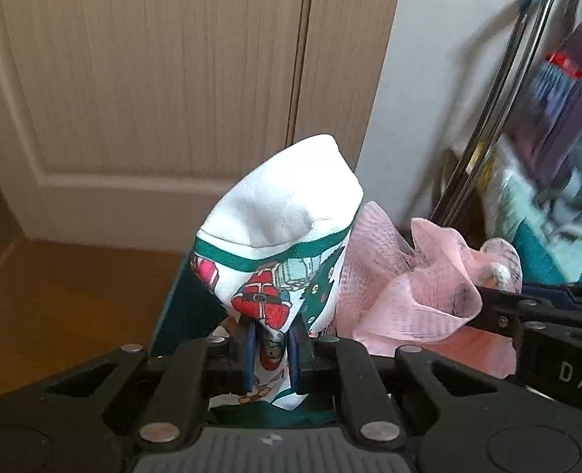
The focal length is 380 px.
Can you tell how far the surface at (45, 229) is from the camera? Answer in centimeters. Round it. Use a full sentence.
The distance between the camera and the surface at (45, 229) comes out to 80 cm.

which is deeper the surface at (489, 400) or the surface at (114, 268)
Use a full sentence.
Between the surface at (114, 268) and the surface at (489, 400), the one that lies farther from the camera is the surface at (114, 268).

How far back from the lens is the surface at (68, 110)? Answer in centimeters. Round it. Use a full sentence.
Looking through the camera, the surface at (68, 110) is about 57 cm away.

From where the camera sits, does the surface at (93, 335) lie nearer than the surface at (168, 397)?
nope

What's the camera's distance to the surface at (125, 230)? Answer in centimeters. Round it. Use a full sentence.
The camera sees the surface at (125, 230) at a depth of 80 cm.

